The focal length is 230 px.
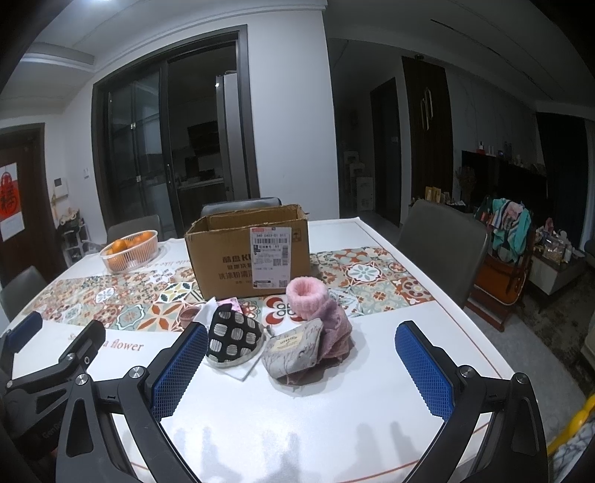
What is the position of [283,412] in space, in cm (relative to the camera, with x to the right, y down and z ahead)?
(-2.1, 18.5, 22.5)

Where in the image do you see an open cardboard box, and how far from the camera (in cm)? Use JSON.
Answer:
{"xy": [245, 251], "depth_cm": 40.7}

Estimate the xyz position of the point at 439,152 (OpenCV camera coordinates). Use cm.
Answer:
(167.4, -124.8, 220.3)

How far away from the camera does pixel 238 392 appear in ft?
0.826

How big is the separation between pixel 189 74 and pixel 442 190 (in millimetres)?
3599

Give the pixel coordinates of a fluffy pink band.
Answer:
(307, 297)

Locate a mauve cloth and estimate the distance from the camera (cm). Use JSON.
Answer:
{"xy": [337, 331], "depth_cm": 27.5}

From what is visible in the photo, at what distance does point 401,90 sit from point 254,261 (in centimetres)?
287.9

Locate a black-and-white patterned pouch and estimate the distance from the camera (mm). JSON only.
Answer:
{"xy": [234, 336], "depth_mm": 288}

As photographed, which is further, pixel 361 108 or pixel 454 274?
pixel 361 108

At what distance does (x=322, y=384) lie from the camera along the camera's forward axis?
0.260 metres

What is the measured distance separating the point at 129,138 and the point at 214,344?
6.912 feet

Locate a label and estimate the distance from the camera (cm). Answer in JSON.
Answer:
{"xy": [288, 340], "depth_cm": 29.1}

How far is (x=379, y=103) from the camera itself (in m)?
2.760

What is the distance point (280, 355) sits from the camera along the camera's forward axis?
266 millimetres

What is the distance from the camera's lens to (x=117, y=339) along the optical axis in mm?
327

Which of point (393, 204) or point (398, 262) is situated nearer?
point (398, 262)

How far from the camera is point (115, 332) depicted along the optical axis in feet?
1.127

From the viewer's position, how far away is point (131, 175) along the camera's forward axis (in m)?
1.521

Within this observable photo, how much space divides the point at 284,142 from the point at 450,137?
2.177 meters

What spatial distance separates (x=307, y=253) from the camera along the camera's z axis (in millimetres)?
425

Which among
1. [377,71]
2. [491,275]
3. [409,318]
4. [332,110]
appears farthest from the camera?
[377,71]
